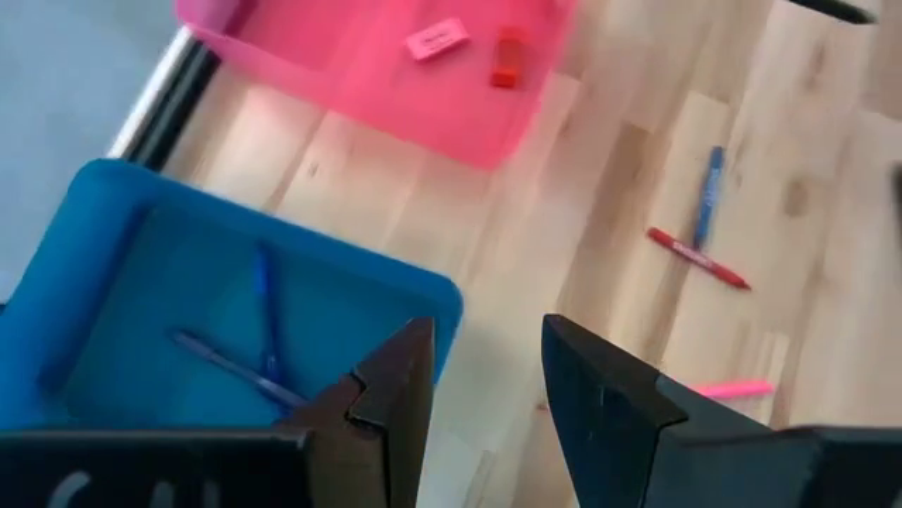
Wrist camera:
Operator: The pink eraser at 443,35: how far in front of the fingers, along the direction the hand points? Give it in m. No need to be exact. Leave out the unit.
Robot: 0.32
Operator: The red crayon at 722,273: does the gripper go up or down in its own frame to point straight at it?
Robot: down
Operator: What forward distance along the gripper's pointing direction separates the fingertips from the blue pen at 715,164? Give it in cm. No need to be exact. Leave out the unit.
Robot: 27
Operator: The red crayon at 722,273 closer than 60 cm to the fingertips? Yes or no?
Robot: Yes
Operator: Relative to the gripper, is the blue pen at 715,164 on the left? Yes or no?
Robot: No
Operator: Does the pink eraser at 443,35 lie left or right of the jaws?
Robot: left
